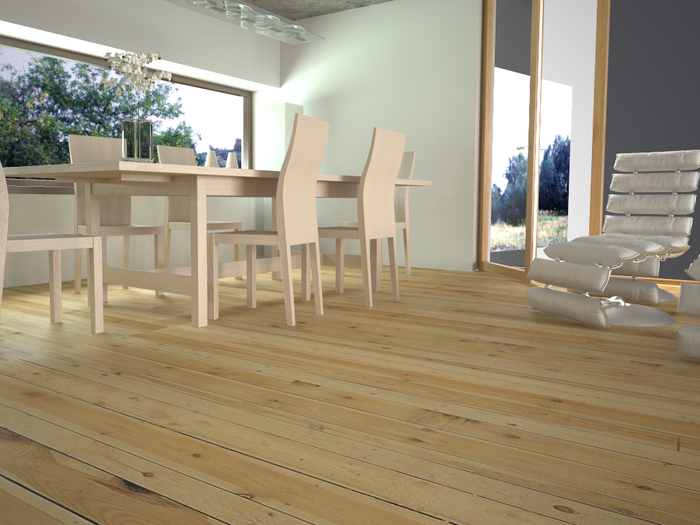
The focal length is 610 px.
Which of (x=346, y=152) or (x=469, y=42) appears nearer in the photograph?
(x=469, y=42)

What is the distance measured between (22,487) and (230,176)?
5.96 feet

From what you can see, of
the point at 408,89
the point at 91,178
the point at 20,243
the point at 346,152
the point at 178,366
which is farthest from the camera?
the point at 346,152

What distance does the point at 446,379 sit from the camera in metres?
2.07

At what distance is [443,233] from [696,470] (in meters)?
4.09

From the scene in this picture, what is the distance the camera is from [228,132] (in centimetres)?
638

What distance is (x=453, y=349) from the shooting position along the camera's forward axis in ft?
8.16

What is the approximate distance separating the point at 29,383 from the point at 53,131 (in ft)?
11.1

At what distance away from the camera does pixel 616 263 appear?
9.48ft

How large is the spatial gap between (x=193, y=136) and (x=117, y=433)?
4771 millimetres

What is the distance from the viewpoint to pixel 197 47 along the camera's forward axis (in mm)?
5428

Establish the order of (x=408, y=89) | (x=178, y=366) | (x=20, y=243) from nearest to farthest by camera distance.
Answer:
(x=178, y=366) < (x=20, y=243) < (x=408, y=89)

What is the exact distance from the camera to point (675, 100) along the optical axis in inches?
176

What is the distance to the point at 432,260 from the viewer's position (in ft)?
18.0

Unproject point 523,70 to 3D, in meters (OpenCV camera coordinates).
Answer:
(1.30, -1.31, 4.56)

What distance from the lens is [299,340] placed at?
2.63 metres

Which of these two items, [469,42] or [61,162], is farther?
[469,42]

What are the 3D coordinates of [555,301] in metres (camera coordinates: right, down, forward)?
(1.06, 0.29, 3.12)

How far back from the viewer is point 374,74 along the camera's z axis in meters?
5.73

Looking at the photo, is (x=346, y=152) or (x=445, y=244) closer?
(x=445, y=244)

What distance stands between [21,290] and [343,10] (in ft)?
12.5

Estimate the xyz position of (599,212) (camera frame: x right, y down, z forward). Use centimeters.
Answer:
(197, -25, 480)

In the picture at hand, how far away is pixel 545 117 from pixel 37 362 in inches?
1156
